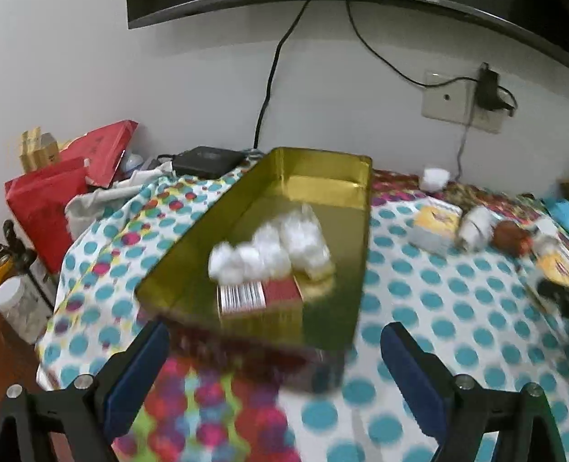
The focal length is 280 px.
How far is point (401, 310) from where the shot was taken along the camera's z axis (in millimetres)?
231

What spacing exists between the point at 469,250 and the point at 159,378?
349mm

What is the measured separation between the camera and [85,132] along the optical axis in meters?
0.587

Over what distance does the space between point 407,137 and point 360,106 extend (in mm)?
105

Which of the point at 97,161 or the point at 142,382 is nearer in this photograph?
the point at 142,382

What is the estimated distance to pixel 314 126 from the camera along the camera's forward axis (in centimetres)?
49.4

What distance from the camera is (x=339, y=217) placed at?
0.360 meters

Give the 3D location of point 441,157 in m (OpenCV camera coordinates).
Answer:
(0.302, -0.143, 0.463)

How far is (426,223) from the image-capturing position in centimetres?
29.6

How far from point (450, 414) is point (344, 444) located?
0.396 feet

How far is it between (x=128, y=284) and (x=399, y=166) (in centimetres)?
48.7

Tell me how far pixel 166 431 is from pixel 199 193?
0.347 meters

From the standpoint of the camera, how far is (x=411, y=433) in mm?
137

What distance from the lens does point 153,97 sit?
1.683 ft

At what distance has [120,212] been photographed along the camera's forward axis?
37.1cm

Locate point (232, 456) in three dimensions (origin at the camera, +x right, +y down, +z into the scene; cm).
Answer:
(-3.1, 14.1, 13.1)

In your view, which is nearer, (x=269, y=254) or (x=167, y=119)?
(x=269, y=254)

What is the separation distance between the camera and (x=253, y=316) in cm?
19.8

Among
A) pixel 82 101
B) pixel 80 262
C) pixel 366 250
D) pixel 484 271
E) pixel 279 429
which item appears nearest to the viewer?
pixel 279 429

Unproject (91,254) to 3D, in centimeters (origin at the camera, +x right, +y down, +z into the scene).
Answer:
(-26.7, 3.0, 32.0)

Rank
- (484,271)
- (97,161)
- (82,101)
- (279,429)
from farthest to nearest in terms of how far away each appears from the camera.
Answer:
(82,101) > (97,161) > (484,271) > (279,429)

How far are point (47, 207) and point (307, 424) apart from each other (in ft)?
1.545

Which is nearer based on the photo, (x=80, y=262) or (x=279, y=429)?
(x=279, y=429)
